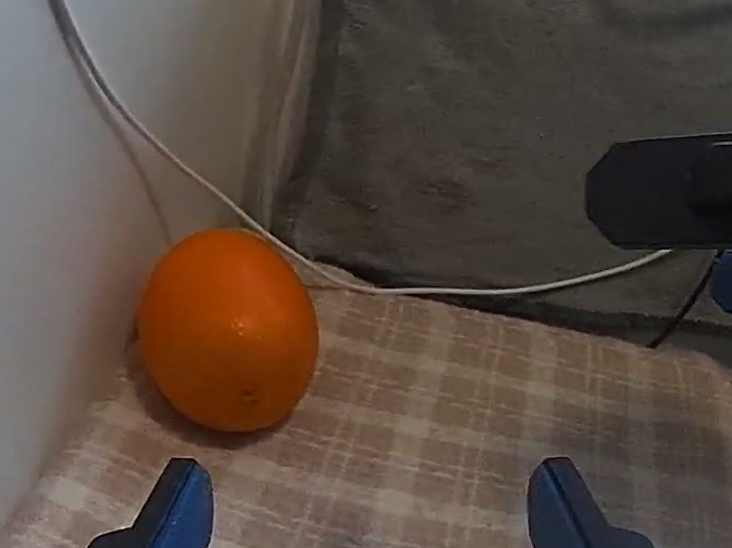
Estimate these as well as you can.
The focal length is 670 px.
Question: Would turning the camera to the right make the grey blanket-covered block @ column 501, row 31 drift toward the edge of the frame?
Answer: no

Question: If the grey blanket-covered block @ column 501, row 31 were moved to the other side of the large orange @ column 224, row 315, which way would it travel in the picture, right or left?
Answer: left

